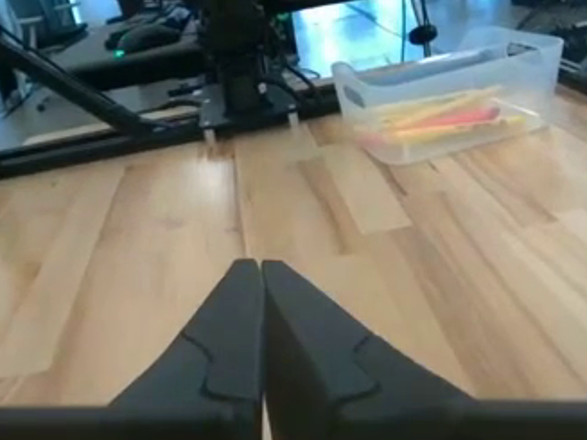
Looking at this photo, what's the depth of the surface at 56,268?
=> 19.3 inches.
What distance is there between the surface at 559,29 and the surface at 496,261?
=> 108.3 inches.
Depth estimate for the surface at 363,105, please.
=> 22.4 inches.
I need to know which is nearer the camera, the surface at 69,85 or the surface at 559,29.
=> The surface at 69,85.
closer one? the surface at 496,261 / the surface at 273,223
=> The surface at 496,261.
Estimate how far from the lens the surface at 487,173 is.
=> 21.2 inches.
Estimate the distance that separates the surface at 487,173 and the surface at 273,223.
=> 7.6 inches.
